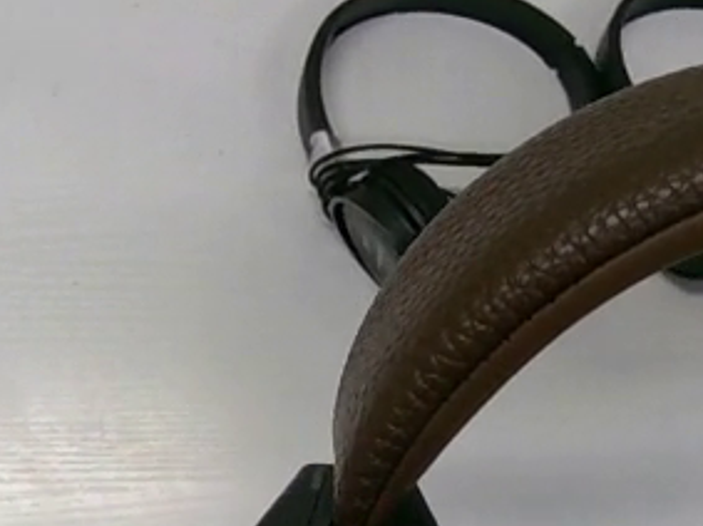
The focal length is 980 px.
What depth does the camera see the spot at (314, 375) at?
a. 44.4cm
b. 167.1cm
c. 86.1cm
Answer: a
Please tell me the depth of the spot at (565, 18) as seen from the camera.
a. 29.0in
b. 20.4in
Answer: b
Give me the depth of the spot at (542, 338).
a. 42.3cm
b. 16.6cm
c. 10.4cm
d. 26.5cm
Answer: c
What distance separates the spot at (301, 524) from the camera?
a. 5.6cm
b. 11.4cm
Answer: b
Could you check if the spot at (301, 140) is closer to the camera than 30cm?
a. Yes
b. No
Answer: b
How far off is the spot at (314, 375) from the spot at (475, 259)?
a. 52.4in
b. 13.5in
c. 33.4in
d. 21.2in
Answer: b
